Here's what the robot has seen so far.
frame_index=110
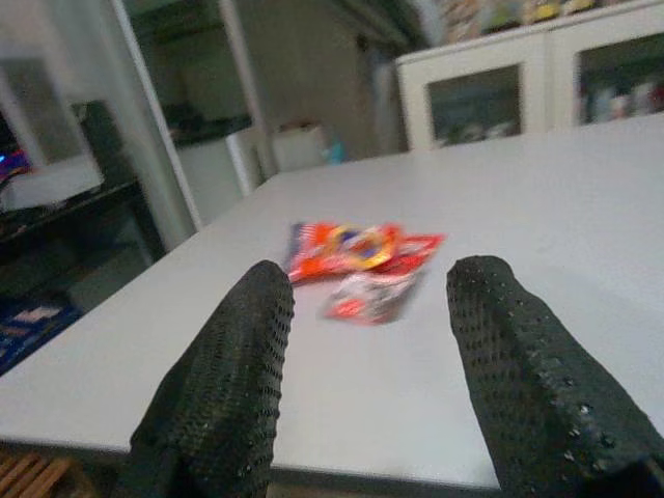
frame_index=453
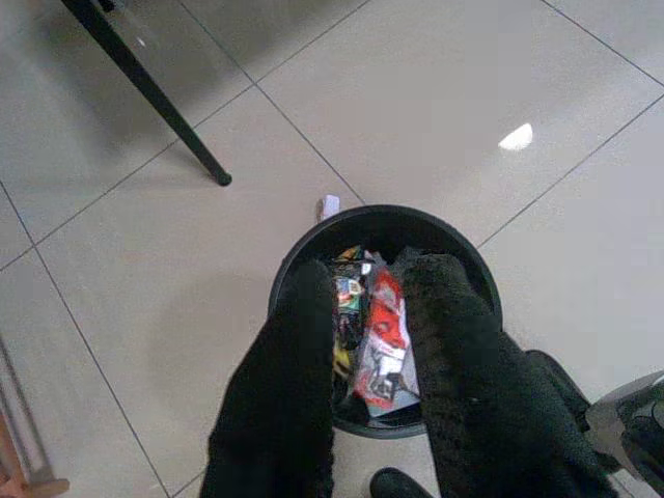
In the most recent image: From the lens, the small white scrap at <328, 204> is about 73.3 centimeters away.
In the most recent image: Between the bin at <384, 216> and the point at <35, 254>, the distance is 68.0 centimeters.
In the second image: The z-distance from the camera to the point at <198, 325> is 70.5 centimeters.
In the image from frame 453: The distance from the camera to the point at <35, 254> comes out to 77.9 centimeters.
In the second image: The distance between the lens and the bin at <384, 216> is 49.4 centimeters.
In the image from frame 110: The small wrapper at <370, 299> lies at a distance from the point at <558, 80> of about 96.1 centimeters.
